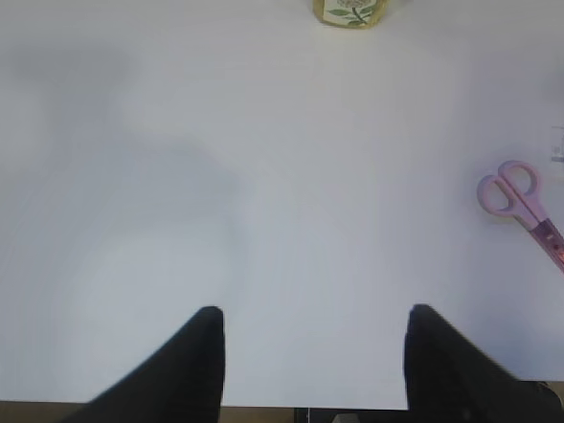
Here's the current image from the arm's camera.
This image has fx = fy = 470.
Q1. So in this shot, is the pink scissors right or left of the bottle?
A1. Right.

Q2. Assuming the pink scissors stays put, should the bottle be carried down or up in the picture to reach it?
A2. Down.

